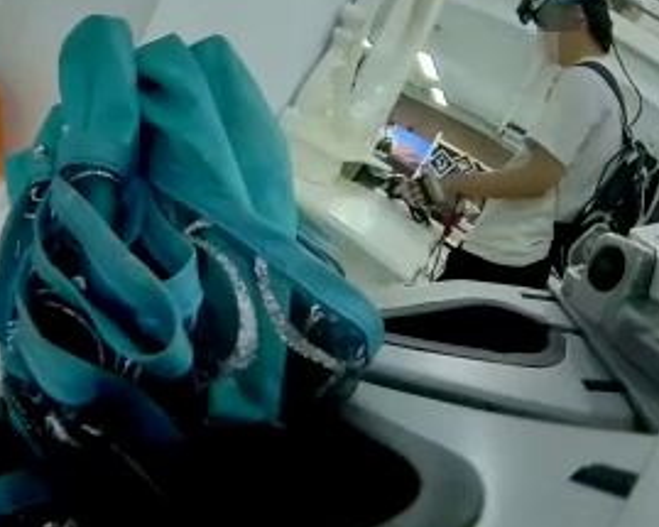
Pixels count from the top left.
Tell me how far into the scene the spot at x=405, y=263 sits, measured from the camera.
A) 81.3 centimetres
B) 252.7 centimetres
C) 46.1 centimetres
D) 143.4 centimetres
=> A
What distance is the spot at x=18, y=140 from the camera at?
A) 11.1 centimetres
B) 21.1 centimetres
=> B
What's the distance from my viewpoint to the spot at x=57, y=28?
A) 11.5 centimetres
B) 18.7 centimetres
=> B
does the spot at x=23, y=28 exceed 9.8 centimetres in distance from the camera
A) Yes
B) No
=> A
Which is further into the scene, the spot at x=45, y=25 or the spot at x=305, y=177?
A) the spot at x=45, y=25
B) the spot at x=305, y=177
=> B
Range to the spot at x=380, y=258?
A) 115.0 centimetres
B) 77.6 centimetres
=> B
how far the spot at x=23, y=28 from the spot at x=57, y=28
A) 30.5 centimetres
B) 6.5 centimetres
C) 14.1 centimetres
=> B
